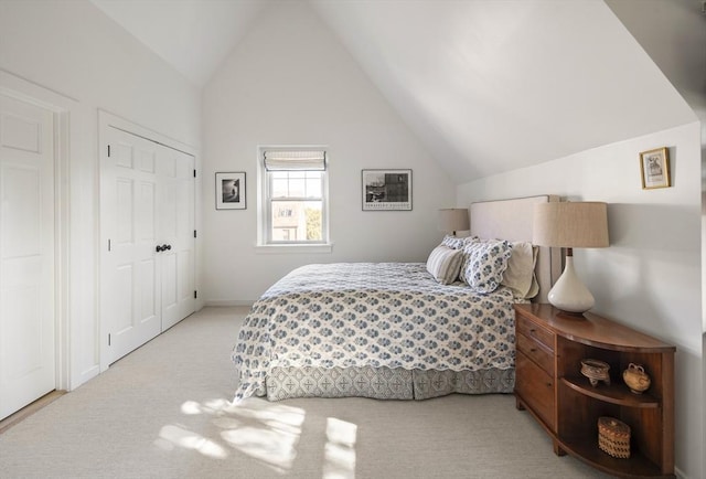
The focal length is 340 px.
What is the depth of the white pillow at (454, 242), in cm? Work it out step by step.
Edges: (442, 239), (463, 245)
Real span ≈ 21.4 cm
Apparent span = √((463 − 442)² + (245 − 239)²) = 22 px
Depth = focal length × real span ÷ apparent span = 340 × 21.4 ÷ 22 = 330.7 cm
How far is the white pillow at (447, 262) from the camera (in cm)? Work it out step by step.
Edges: (448, 247), (439, 283)
Real span ≈ 29.5 cm
Apparent span = √((448 − 439)² + (283 − 247)²) = 37 px
Depth = focal length × real span ÷ apparent span = 340 × 29.5 ÷ 37 = 271.1 cm
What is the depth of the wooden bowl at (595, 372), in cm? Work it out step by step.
Edges: (580, 371), (609, 371)
Real span ≈ 13.5 cm
Apparent span = 609 − 580 = 29 px
Depth = focal length × real span ÷ apparent span = 340 × 13.5 ÷ 29 = 158.3 cm
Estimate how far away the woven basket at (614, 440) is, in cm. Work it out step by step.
Edges: (614, 417), (614, 458)
Real span ≈ 18.0 cm
Apparent span = 458 − 417 = 41 px
Depth = focal length × real span ÷ apparent span = 340 × 18.0 ÷ 41 = 149.3 cm
